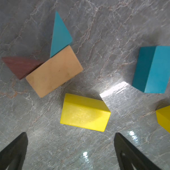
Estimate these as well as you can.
How far into the scene is the spot at (97,113), counting from the camera? Round it.

12 centimetres

How far into the scene is the tan bar located at (54,71), counting from the camera? Round it.

10 centimetres

How far into the scene is the spot at (106,156), counting from the camera? Round it.

18 centimetres

How far into the scene is the yellow bar located at (84,112), counting from the camera? Round it.

11 centimetres

How far into the scene is the maroon triangle located at (21,67), counting from the camera? Round it.

9 centimetres

How far into the scene is the teal triangle located at (59,35), counting from the camera? Round it.

9 centimetres

